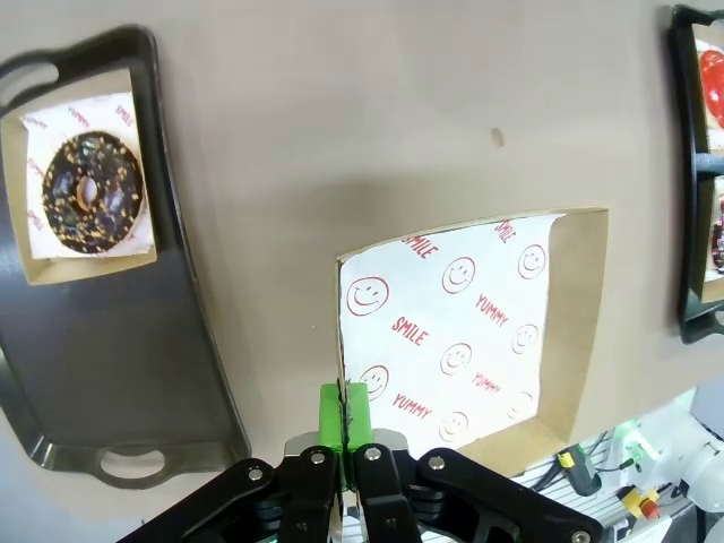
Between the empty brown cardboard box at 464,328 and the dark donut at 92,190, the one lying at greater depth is the dark donut.
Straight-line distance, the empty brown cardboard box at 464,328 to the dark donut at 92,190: 27.4 cm.
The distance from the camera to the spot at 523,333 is 18.7 cm.
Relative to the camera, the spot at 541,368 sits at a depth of 20.1 cm.
